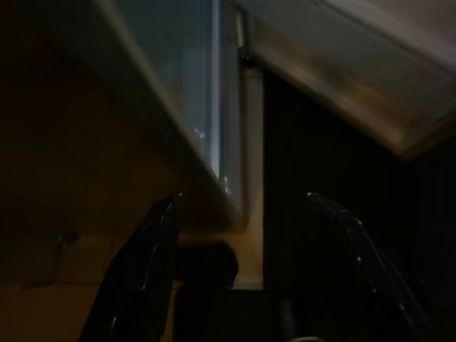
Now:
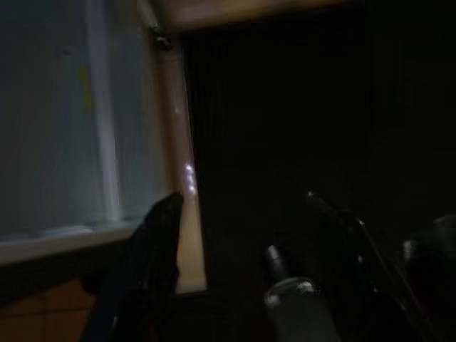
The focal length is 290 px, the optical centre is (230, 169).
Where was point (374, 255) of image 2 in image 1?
on the gripper
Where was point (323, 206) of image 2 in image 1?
on the gripper
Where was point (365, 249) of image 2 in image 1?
on the gripper
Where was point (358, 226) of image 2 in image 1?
on the gripper
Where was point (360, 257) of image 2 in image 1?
on the gripper
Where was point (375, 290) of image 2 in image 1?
on the gripper
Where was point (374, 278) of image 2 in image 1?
on the gripper
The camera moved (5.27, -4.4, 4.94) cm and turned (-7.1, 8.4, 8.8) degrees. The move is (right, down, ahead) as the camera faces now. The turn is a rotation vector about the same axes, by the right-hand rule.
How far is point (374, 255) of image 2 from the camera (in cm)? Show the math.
In image 1: it moves with the camera, so can't triangulate
Estimated depth ≈ 7.2 cm
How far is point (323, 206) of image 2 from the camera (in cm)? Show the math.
In image 1: it moves with the camera, so can't triangulate
Estimated depth ≈ 9.5 cm
